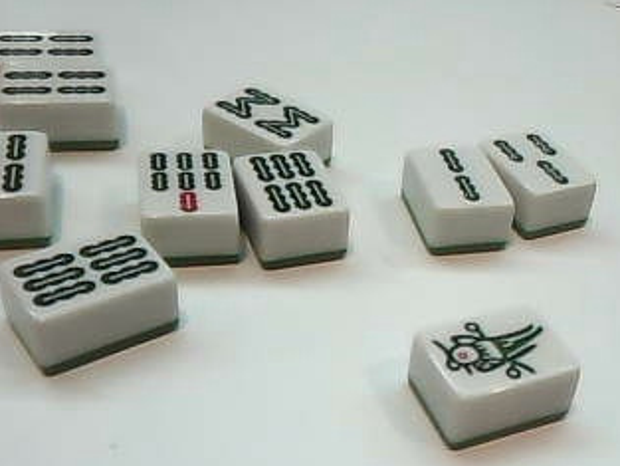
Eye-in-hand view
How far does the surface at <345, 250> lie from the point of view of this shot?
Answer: About 34.1 centimetres.
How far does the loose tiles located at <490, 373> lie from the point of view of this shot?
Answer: About 25.9 centimetres.
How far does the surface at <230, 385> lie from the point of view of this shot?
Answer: About 28.3 centimetres.
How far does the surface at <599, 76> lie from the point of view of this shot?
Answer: About 48.6 centimetres.
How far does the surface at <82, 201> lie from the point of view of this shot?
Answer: About 36.5 centimetres.
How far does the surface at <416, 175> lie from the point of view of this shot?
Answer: About 35.7 centimetres.
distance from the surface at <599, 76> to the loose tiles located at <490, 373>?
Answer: About 28.2 centimetres.
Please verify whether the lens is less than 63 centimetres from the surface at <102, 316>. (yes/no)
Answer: Yes.
